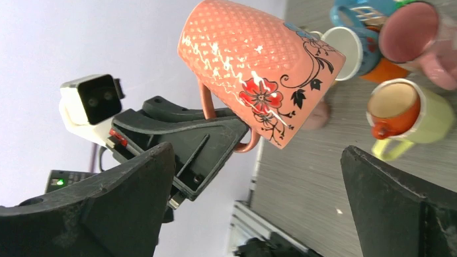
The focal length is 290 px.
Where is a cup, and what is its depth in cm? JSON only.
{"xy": [259, 62], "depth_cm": 17.7}
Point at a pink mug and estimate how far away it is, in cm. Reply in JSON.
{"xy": [426, 43], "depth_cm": 36.3}
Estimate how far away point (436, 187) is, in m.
0.089
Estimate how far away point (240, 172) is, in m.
0.914
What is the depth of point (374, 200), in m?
0.106
